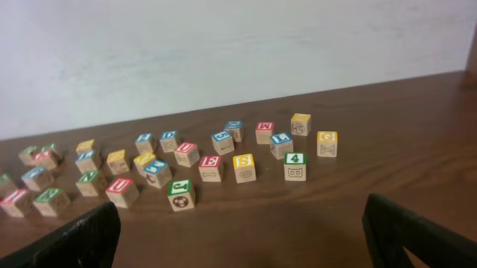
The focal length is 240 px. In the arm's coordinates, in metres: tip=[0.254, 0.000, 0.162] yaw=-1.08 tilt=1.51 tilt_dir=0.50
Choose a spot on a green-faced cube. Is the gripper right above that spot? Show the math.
Green-faced cube: pixel (181, 194)
Going straight down, the gripper lands: below the image
Offset right in the image: about -0.099 m
Offset up in the image: about 0.180 m
Image right, in the arm's axes = (cos(yaw), sin(yaw)) = (cos(-1.08), sin(-1.08)) = (0.471, -0.882)
Image up, in the arm's axes = (-sin(yaw), cos(yaw)) = (0.882, 0.471)
Move = offset right * image right + offset up * image up = -0.099 * (0.471, -0.882) + 0.180 * (0.882, 0.471) = (0.112, 0.172) m
Goal = tip + move = (0.254, 0.000) + (0.112, 0.172) = (0.366, 0.172) m
Length of the move = sqrt(0.112^2 + 0.172^2) = 0.205 m
Lined up (within 0.02 m)? 0.205 >= 0.02, so no
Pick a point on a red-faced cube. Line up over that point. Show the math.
Red-faced cube: pixel (121, 192)
Going straight down, the gripper lands: below the image
Offset right in the image: about -0.190 m
Offset up in the image: about 0.196 m
Image right, in the arm's axes = (cos(yaw), sin(yaw)) = (cos(-1.08), sin(-1.08)) = (0.471, -0.882)
Image up, in the arm's axes = (-sin(yaw), cos(yaw)) = (0.882, 0.471)
Move = offset right * image right + offset up * image up = -0.190 * (0.471, -0.882) + 0.196 * (0.882, 0.471) = (0.083, 0.260) m
Goal = tip + move = (0.254, 0.000) + (0.083, 0.260) = (0.337, 0.260) m
Length of the move = sqrt(0.083^2 + 0.260^2) = 0.273 m
Lined up to begin with (within 0.02 m)? 0.273 >= 0.02, so no
